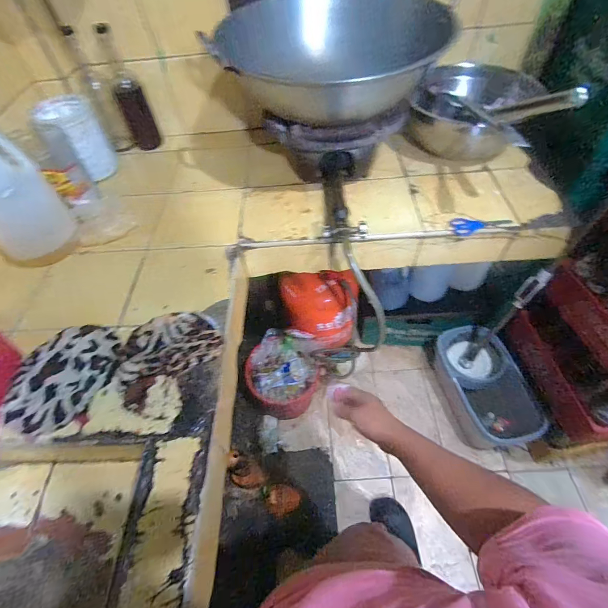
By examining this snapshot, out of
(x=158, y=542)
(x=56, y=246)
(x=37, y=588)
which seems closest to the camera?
(x=158, y=542)

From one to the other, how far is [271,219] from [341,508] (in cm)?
93.6

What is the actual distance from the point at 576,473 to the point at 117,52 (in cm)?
178.4

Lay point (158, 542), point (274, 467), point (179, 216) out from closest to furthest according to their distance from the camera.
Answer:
point (158, 542) < point (179, 216) < point (274, 467)

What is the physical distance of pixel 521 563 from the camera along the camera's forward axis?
0.648 feet

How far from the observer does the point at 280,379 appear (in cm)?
113.5

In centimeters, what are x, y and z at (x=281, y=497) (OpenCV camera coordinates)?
(-7.3, 64.0, 112.6)

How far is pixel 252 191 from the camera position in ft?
2.695

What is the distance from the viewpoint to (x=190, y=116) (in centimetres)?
92.3

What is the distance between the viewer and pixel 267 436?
124.7cm

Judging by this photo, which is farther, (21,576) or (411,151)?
(411,151)

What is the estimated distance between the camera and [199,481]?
461 millimetres

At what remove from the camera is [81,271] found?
2.486ft

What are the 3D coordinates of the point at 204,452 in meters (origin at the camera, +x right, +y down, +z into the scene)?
(-0.141, 0.211, 0.484)

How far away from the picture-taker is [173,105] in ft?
2.959

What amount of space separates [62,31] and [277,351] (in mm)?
996

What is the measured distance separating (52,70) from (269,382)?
3.242 ft

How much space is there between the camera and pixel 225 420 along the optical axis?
0.569m

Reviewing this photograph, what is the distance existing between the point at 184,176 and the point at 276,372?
2.150ft

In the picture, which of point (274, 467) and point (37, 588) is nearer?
point (37, 588)

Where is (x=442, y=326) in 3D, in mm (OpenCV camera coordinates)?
(525, 86, 1295)

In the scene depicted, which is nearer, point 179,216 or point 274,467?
point 179,216

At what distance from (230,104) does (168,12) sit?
0.721 ft
